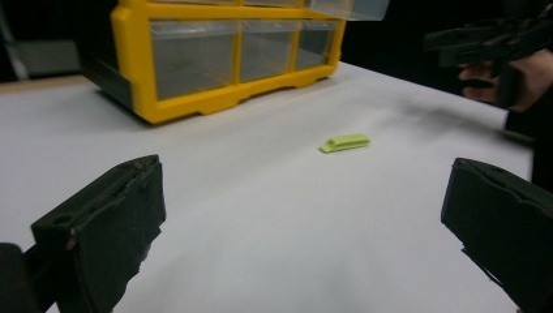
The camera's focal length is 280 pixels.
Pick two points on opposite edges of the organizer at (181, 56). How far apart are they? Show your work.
True span ≈ 41.1 cm
Edges: (81, 61), (337, 61)
Apparent span = 337 − 81 = 256 px
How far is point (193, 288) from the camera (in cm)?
15.9
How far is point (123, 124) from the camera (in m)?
0.305
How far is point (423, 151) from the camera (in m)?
0.338
